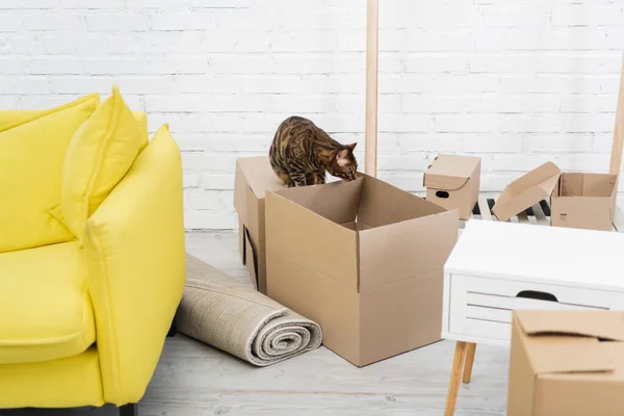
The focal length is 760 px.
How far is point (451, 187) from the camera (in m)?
2.709
